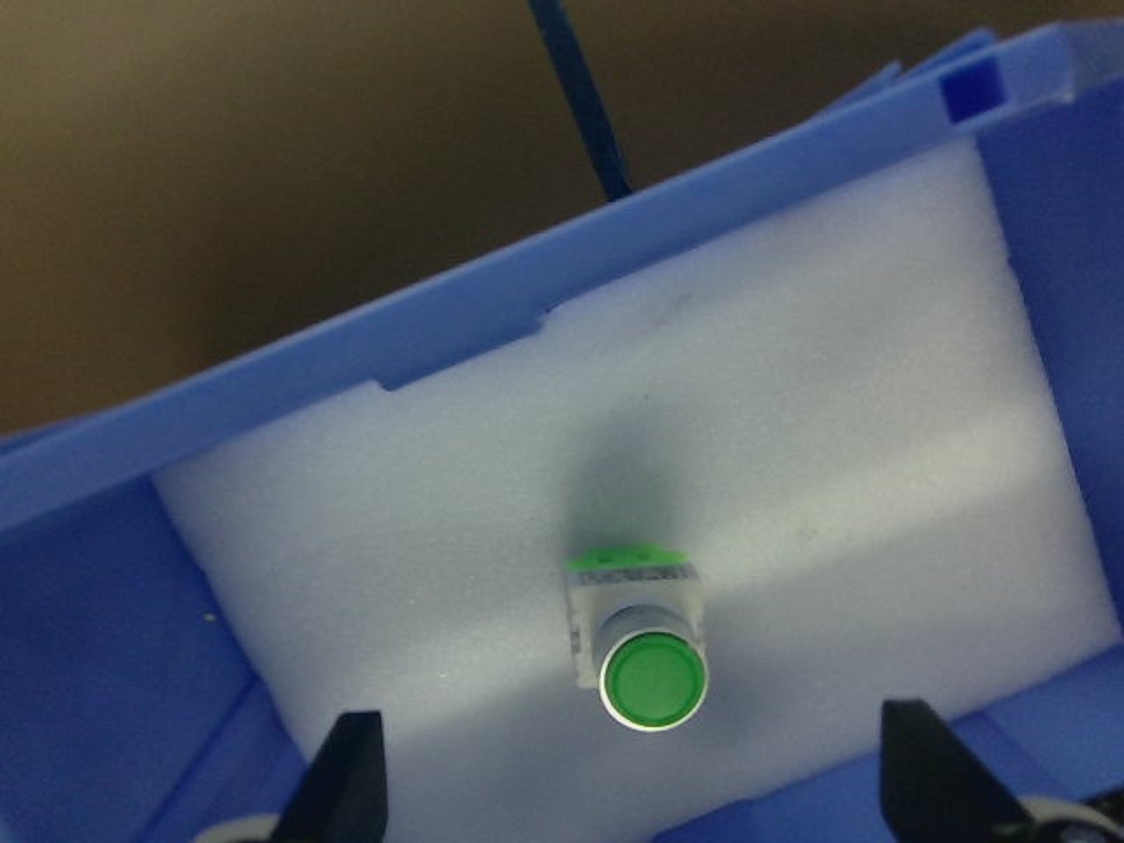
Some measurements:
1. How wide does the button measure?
3.2 cm
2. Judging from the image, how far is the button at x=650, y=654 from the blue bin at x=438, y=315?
13.6 cm
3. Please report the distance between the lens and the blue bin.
15.2 cm
